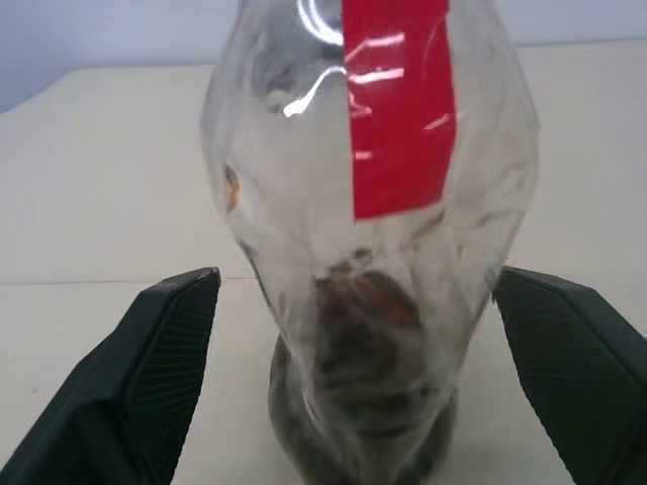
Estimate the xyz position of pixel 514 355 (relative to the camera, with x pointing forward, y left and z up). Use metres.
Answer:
(0.090, -0.043, -0.025)

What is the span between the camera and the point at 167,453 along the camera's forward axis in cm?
6.9

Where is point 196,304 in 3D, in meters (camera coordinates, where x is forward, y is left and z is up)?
(0.086, 0.027, -0.013)

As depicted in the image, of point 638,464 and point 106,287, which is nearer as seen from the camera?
point 638,464

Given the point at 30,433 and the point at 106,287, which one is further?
the point at 106,287

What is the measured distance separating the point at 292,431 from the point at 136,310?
2.34 inches

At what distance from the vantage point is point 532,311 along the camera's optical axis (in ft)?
0.27

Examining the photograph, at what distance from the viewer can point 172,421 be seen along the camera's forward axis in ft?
0.23

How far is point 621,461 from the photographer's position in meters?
0.06

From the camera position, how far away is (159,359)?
6.6 cm

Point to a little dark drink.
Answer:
(354, 332)

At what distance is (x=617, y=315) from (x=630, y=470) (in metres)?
0.02

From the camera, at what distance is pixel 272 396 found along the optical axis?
0.10 meters

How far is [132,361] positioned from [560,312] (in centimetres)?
7.5

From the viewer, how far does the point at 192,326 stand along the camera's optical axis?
8.2cm

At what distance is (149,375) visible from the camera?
0.06 meters

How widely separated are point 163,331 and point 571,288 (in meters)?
0.08
